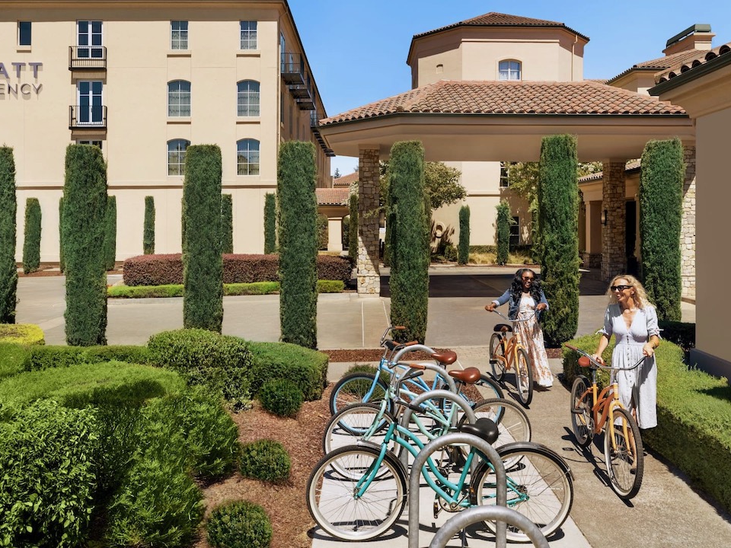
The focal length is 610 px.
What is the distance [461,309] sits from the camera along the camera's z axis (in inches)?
736

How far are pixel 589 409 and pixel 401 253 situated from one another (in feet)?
22.1

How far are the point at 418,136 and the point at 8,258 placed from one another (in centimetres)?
1252

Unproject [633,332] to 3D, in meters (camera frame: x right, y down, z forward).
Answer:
(2.74, 0.60, 6.17)

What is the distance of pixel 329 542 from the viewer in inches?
193

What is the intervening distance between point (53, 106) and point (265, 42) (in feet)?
40.3

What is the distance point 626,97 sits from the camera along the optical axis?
2042 cm

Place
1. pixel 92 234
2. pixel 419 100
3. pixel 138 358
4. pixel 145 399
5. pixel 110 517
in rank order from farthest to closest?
1. pixel 419 100
2. pixel 92 234
3. pixel 138 358
4. pixel 145 399
5. pixel 110 517

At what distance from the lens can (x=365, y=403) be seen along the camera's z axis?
5.92 m

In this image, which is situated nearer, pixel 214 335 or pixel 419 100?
pixel 214 335

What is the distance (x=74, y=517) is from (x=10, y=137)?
35.7 m

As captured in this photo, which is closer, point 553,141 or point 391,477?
point 391,477

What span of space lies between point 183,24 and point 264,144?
302 inches

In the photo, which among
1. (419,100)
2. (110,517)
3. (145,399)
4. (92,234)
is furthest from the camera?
(419,100)

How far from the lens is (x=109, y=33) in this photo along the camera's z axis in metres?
33.2

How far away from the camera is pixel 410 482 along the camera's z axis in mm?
3531

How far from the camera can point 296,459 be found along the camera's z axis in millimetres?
6599

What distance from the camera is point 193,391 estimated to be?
6.04 meters

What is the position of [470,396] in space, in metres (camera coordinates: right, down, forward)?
(1.57, 1.83, 9.11)

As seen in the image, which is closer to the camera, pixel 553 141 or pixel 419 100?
pixel 553 141

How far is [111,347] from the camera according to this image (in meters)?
9.29

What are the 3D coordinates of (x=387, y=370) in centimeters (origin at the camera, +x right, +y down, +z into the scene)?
(24, 103, 649)

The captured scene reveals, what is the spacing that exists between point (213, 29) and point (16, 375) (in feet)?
96.7
